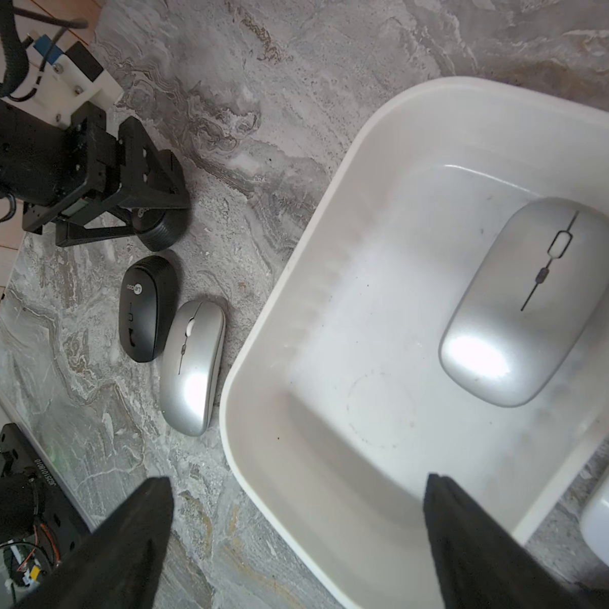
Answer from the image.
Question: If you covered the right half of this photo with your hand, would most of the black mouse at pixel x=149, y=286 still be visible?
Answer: yes

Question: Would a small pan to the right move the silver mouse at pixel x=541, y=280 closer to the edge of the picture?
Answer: no

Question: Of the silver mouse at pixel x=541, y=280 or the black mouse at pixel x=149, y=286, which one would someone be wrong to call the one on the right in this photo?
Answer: the black mouse

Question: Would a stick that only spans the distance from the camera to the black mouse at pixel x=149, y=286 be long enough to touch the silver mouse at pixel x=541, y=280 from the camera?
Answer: yes

